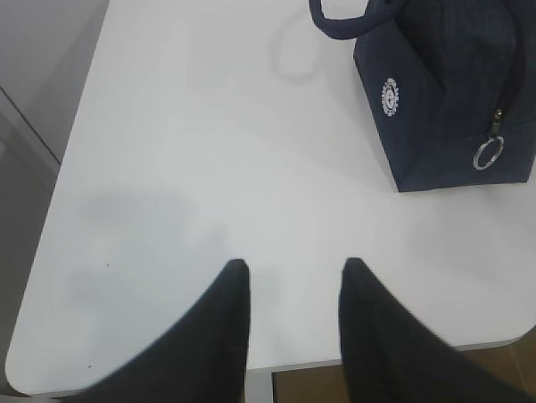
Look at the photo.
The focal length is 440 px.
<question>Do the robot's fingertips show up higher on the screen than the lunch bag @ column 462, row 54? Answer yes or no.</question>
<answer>no</answer>
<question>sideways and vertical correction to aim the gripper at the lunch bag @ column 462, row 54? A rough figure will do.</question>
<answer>right: 0.12 metres / up: 0.04 metres</answer>
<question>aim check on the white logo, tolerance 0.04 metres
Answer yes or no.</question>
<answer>no</answer>
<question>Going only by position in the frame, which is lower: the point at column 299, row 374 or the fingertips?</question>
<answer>the point at column 299, row 374</answer>
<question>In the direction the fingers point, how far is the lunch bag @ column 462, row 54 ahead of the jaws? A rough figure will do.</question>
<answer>about 0.21 metres</answer>
